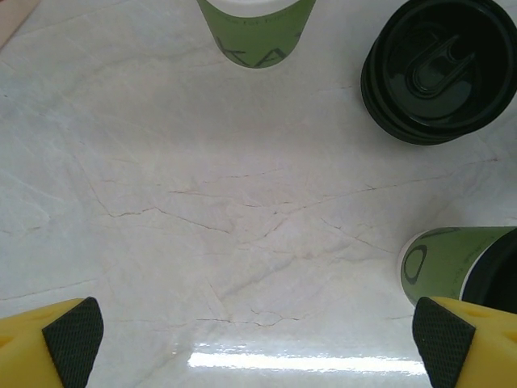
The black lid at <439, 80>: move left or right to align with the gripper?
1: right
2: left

2

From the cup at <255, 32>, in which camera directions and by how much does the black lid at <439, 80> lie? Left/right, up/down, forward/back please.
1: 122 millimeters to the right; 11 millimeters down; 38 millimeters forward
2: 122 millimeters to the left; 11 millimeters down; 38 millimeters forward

1

